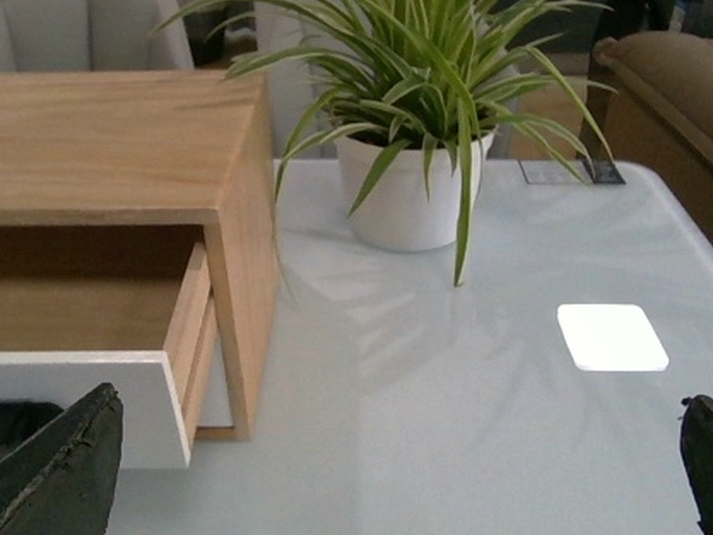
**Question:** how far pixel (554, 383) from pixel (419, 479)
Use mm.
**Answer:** 165 millimeters

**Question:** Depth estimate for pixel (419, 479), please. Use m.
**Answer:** 0.516 meters

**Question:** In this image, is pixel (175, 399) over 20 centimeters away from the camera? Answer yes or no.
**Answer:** yes

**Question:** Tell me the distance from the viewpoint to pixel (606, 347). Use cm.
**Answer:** 64.4 centimeters

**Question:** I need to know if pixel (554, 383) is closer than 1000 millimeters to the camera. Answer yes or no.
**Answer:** yes

